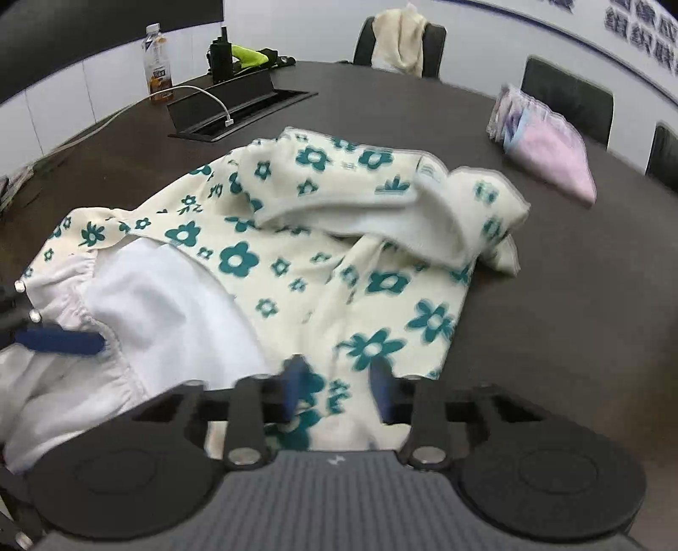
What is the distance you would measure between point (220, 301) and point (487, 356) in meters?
0.17

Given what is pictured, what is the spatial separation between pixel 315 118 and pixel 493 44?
225.4 cm

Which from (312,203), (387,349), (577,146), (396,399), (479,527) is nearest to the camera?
(479,527)

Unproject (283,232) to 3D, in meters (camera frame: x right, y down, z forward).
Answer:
(-0.039, -0.041, 0.222)

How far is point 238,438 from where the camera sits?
0.06 metres

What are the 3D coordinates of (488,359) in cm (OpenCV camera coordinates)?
(10.1, 4.7, 19.2)

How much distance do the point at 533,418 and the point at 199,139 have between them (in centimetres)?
50.2

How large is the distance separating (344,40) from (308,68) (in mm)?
1645

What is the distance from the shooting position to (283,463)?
0.06 meters

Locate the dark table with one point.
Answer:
(572, 297)

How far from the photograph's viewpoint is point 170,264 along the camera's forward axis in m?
0.19

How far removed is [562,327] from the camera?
21.3 cm

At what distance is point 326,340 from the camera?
0.532 feet

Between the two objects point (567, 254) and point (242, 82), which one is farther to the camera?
point (242, 82)

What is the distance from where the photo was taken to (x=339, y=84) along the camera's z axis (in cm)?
69.2

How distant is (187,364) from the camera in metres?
0.15

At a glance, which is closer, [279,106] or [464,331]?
[464,331]

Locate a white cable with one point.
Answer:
(220, 103)

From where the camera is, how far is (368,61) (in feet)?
4.92
